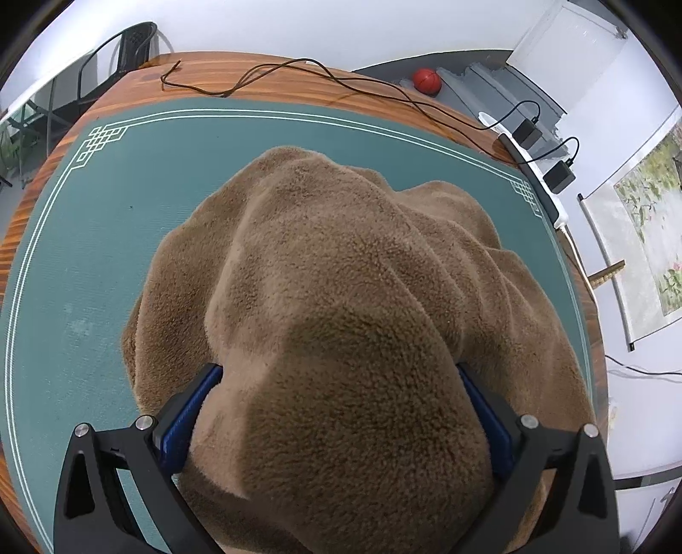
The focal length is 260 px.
<question>Which sits further from the lens, point [538, 141] or point [398, 347]? Tell me briefly.</question>
<answer>That would be point [538, 141].</answer>
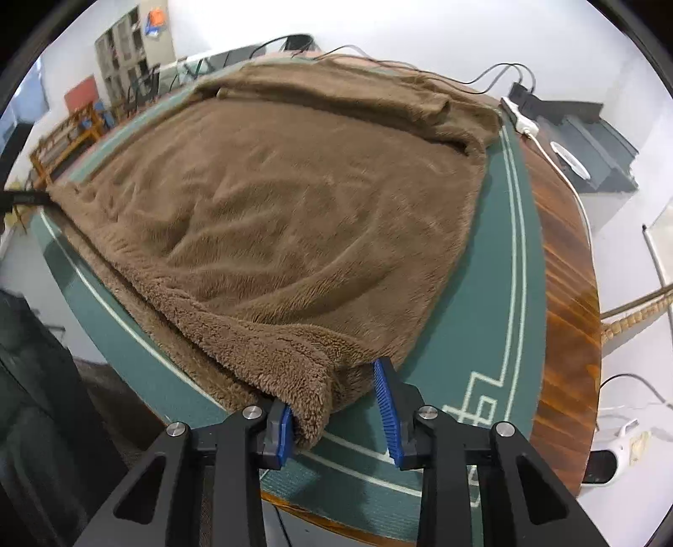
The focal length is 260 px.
<question>Which sits further from the lens, point [339, 359] or point [336, 204]? Tell me briefly.</question>
<answer>That would be point [336, 204].</answer>
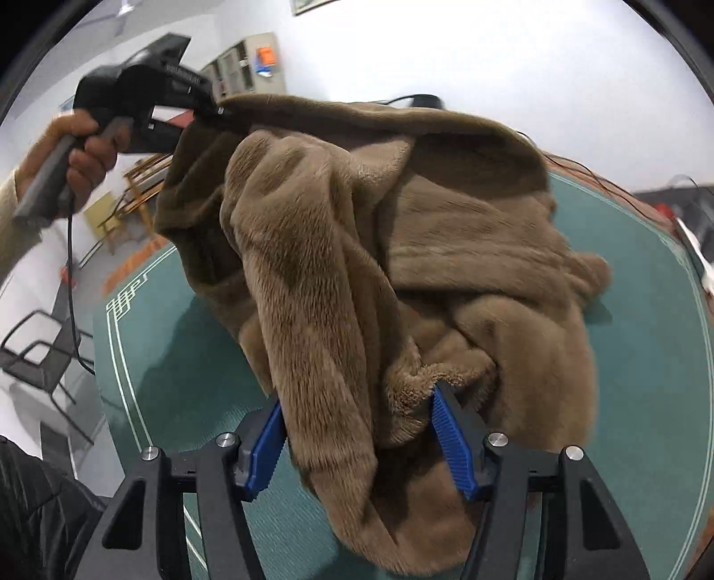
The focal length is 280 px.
<question>Which sits further from the lens, point [280, 386] or point [147, 465]? Tell me briefly.</question>
<answer>That would be point [280, 386].</answer>
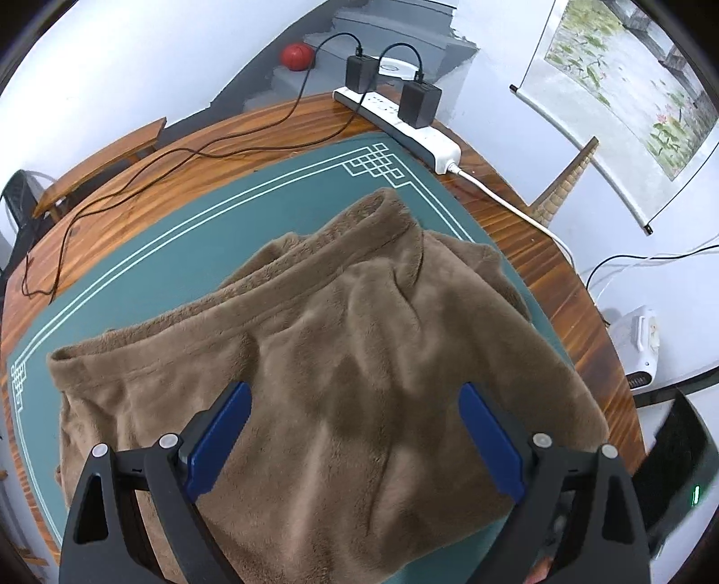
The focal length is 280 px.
<question>Which sits further from the lens, point [498, 241] or point [545, 484]? Tell me briefly.</question>
<answer>That would be point [498, 241].</answer>
